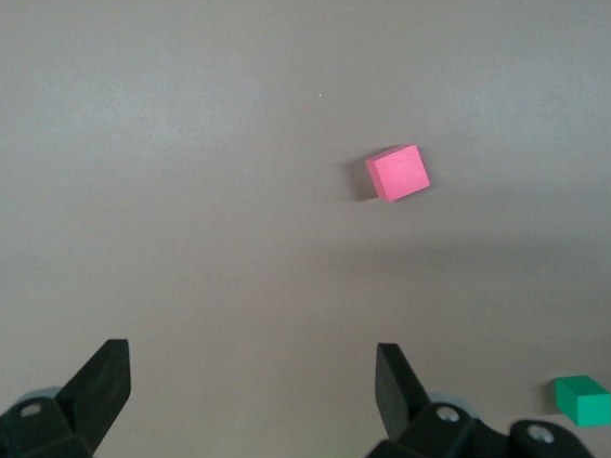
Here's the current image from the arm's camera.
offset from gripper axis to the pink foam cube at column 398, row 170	Right: 16.6 cm; up: 7.7 cm
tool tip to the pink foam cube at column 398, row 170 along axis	40.0 cm
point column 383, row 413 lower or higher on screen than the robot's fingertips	Lower
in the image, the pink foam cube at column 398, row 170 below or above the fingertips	Above
